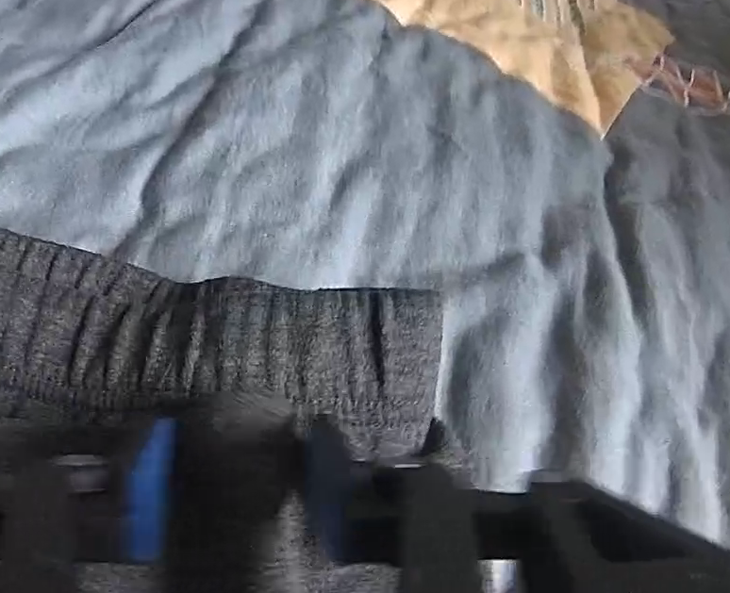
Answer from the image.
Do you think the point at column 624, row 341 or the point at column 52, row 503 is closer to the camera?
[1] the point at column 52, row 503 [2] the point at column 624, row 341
1
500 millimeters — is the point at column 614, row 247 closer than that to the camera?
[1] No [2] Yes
2
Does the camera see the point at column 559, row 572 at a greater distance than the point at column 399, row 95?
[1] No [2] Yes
1
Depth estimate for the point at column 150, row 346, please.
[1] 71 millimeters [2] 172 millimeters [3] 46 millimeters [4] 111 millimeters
2
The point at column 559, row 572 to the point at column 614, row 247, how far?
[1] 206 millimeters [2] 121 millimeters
1
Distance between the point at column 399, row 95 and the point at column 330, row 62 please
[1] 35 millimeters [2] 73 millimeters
1
